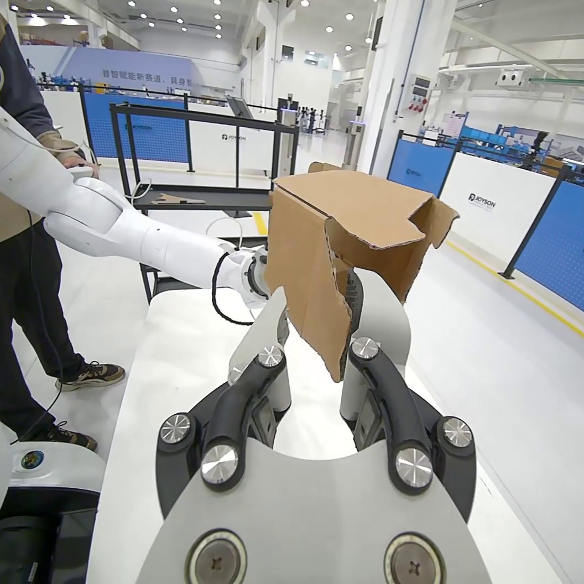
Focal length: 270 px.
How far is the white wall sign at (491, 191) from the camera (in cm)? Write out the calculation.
Real size: about 81.7 cm
Edges: (466, 239), (506, 165)
Size in pixels = sqrt((506 - 466)^2 + (239 - 165)^2) = 84 px
Depth = focal length * real size / size in pixels = 270 * 81.7 / 84 = 262.6 cm
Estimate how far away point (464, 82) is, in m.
4.656
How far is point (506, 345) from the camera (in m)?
1.791
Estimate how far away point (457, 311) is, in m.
2.046
